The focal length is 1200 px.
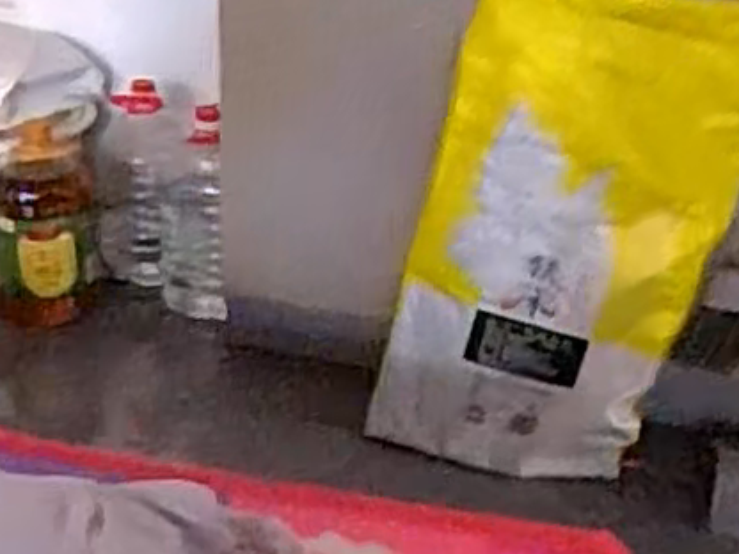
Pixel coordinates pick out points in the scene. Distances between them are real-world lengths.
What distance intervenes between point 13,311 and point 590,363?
2.948ft

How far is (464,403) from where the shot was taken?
59.78 inches

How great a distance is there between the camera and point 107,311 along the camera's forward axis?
184.9 centimetres

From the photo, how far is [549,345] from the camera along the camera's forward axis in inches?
58.06

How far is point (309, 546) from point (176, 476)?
0.432 ft

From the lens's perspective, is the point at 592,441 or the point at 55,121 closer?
the point at 592,441

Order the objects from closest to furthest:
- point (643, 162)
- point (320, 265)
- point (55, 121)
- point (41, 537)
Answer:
point (41, 537) < point (643, 162) < point (55, 121) < point (320, 265)

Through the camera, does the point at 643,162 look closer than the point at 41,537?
No

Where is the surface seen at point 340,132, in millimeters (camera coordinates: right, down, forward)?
(-48, -234, 1950)

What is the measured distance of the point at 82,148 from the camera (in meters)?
1.79

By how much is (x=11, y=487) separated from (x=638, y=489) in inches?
34.21

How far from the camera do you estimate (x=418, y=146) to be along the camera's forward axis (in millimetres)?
1936

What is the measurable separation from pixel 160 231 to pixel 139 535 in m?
1.05

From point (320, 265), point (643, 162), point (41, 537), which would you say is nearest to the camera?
point (41, 537)

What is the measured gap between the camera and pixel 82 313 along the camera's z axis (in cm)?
183.6

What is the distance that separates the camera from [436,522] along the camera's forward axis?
0.86 metres

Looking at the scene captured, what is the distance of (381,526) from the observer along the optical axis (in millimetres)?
851

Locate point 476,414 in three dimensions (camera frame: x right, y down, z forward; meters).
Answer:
(0.134, 0.173, 1.519)

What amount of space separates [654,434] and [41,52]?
106.2cm

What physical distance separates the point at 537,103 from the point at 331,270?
65.2 cm

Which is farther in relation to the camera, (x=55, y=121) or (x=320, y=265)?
(x=320, y=265)

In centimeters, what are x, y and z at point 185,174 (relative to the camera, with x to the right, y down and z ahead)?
(-27.3, -15.2, 177.3)

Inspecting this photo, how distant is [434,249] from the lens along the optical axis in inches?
58.46
